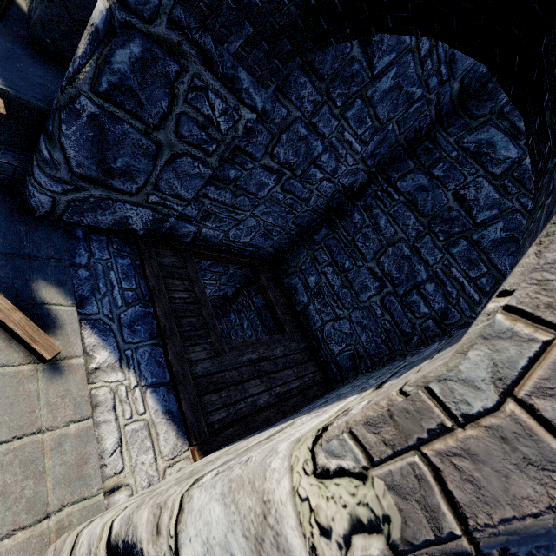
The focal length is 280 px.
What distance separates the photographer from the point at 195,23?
2113 mm

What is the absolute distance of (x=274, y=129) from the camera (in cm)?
338

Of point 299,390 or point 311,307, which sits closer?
point 299,390

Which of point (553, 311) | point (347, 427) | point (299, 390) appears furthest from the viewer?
point (299, 390)

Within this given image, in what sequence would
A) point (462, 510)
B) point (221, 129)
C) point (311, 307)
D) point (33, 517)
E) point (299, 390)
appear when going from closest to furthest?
point (462, 510) < point (33, 517) < point (221, 129) < point (299, 390) < point (311, 307)

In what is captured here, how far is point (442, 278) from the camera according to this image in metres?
4.29

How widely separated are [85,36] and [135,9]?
1.60 feet

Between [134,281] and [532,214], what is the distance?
144 inches

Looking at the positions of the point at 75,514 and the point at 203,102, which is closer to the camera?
the point at 75,514

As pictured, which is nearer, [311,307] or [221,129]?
[221,129]

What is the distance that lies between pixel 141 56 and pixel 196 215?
2107 millimetres

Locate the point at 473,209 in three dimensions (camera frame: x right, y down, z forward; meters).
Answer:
(2.92, -1.02, 4.14)

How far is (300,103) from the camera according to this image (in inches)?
127

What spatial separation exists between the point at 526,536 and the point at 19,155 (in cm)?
401

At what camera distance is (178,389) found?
2961 millimetres

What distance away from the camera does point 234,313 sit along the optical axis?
22.6ft

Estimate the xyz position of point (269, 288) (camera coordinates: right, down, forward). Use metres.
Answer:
(-0.16, 0.22, 5.55)

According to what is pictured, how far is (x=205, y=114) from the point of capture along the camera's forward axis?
8.94 feet

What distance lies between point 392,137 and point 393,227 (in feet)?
4.65

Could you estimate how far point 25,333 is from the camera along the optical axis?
2.20 meters

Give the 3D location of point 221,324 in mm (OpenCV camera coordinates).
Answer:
(-1435, 1191, 7121)

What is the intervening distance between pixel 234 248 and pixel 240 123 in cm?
258

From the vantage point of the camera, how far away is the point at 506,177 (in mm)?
3943
